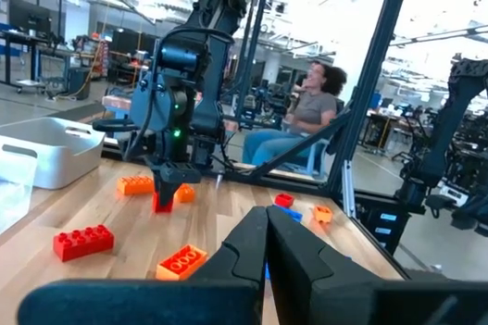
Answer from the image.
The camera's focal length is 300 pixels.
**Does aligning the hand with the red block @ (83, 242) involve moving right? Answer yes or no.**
No.

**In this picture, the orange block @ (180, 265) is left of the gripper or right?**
Left.

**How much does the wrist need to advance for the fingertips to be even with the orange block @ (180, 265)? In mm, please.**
Roughly 212 millimetres.

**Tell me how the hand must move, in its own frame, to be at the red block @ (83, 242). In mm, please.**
Left: 213 millimetres / down: 161 millimetres / forward: 227 millimetres.

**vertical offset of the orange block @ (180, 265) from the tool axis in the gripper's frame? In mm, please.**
Down: 184 millimetres.

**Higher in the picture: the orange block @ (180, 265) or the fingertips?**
The fingertips.

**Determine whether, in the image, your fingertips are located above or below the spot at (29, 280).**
Above.

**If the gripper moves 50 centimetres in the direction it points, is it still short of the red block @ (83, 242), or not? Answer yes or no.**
No.

